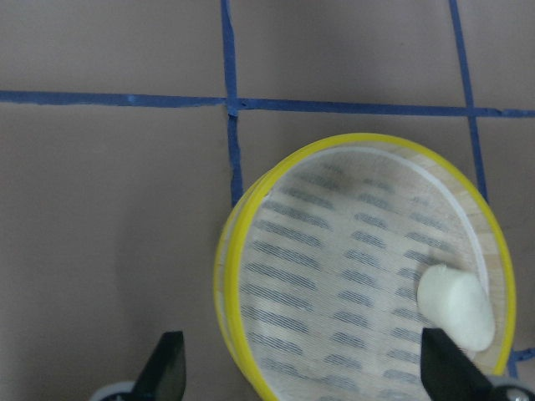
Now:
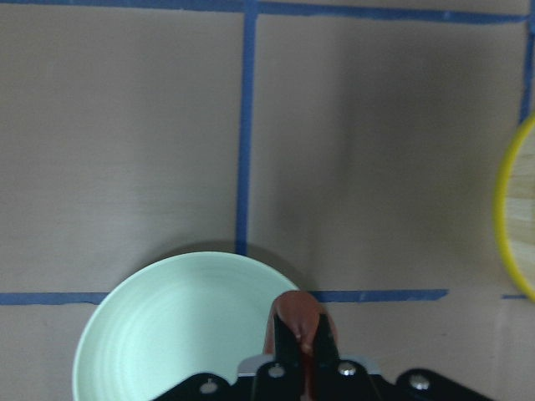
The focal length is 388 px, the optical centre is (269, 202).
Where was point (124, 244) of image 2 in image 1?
out of view
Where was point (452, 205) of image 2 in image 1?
[160, 308]
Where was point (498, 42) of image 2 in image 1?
[199, 122]
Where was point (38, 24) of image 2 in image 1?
out of view
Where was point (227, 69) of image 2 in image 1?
out of view
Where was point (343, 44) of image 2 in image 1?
[3, 131]
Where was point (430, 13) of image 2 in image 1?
[114, 95]
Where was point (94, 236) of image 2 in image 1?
out of view
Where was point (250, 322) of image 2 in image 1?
out of view
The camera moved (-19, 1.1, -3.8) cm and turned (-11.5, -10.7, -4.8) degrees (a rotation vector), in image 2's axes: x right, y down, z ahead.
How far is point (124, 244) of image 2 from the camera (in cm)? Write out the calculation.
Match in image 1: out of view, so can't triangulate
Depth by eye ≈ 32.0 cm
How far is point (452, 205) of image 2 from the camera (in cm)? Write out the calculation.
Match in image 1: (160, 308)
Lens distortion: small
Corrected for the turn = (160, 308) rotated by (11.5, 10.7, 4.8) degrees = (233, 219)
Shift in x = 233 - 452 = -219 px
Pixels from centre = 233 - 269 = -36 px
Depth = (focal length · move right - pixels from centre · move ahead) / shift = (388 · (-19) - (-36) · (-3.8)) / (-219) = (-7372 - 136.8) / (-219) = -7508.8 / (-219) = 34.3 cm
